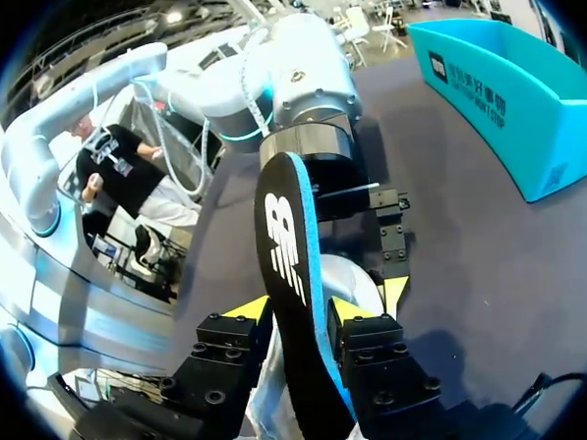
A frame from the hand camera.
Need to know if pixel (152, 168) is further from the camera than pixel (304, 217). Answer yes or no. yes
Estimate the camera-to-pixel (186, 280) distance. 40.9 cm
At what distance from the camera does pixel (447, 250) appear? 16.9 cm
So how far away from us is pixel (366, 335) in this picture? 7.3 cm
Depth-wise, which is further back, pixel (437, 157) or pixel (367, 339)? pixel (437, 157)
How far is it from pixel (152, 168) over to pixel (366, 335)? 147.5 cm
